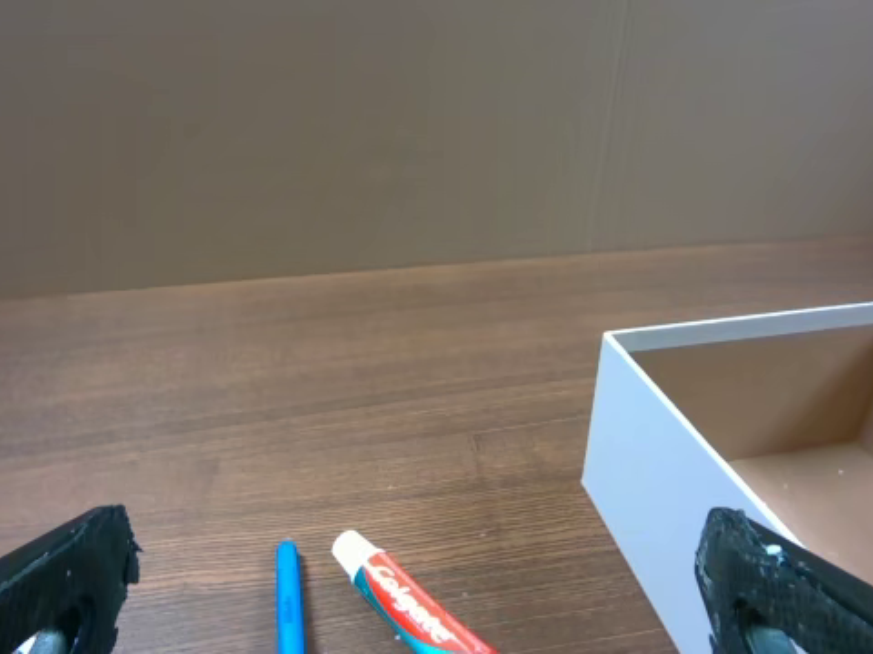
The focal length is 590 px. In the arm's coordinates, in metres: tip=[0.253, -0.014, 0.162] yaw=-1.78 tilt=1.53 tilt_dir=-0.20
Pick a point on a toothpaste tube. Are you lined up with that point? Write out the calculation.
Toothpaste tube: at (406, 602)
Going straight down, the gripper lands: below the image
Error right in the image ≈ -0.008 m
Error up in the image ≈ 0.101 m
Image right, in the arm's axes = (cos(yaw), sin(yaw)) = (cos(-1.78), sin(-1.78)) = (-0.208, -0.978)
Image up, in the arm's axes = (-sin(yaw), cos(yaw)) = (0.978, -0.208)
Move = error right × image right + error up × image up = -0.008 × (-0.208, -0.978) + 0.101 × (0.978, -0.208) = (0.100, -0.013) m
New position = tip + move = (0.253, -0.014) + (0.100, -0.013) = (0.353, -0.027) m
Length of the move = √(0.100² + (-0.013)²) = 0.101 m
Lined up (within 0.02 m)? 0.101 ≥ 0.02, so no
